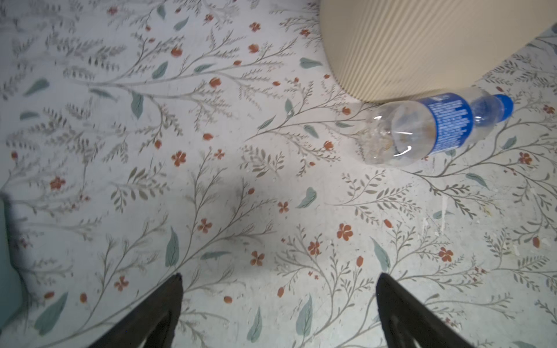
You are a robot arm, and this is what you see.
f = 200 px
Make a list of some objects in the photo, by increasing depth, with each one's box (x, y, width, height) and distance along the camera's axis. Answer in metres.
cream ribbed container: [320, 0, 237, 101]; 0.192 m
clear plastic water bottle: [358, 87, 155, 79]; 0.195 m

